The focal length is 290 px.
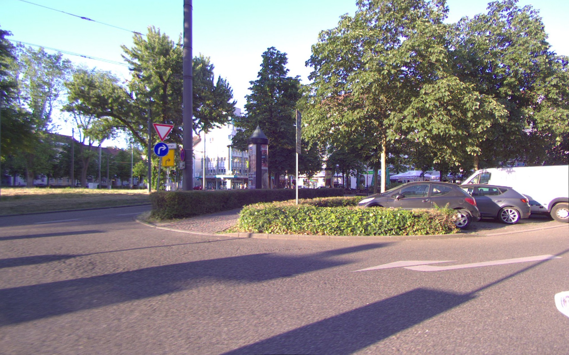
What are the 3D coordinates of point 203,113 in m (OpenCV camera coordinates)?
(-11.37, -8.76, 39.89)

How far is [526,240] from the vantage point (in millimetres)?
7624

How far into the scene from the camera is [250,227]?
7845mm

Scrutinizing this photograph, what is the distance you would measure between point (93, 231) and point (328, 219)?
618 centimetres

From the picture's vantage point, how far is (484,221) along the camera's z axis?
10.8 meters

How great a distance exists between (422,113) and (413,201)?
12.6 ft

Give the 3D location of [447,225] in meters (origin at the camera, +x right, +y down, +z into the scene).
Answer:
(4.57, 1.26, 8.29)

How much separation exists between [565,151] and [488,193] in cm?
2023

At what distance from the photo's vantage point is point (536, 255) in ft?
19.7

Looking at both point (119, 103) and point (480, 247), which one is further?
point (119, 103)

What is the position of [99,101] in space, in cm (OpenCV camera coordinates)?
(-2057, -829, 3209)

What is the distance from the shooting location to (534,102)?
16160 mm

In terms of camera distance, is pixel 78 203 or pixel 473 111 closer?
pixel 473 111

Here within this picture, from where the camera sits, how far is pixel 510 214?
10906mm

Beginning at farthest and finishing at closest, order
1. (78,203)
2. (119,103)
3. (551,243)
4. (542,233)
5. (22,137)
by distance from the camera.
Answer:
1. (119,103)
2. (22,137)
3. (78,203)
4. (542,233)
5. (551,243)

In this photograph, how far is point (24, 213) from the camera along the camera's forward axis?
43.1ft

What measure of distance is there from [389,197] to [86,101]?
35592 millimetres

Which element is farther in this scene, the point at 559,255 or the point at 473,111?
the point at 473,111

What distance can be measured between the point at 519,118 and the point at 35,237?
18905mm

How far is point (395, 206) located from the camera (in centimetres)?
1004

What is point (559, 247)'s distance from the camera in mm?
6812

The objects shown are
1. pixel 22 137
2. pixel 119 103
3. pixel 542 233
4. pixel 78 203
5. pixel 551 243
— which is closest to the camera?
pixel 551 243

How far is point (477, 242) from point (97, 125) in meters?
39.0
